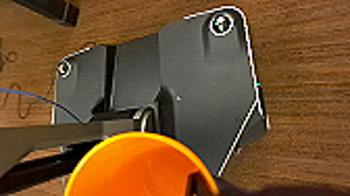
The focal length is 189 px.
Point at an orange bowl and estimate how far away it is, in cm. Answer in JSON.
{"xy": [136, 167], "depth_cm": 17.4}
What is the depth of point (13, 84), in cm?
108.7
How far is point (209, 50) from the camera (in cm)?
46.0
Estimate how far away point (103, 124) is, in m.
0.338
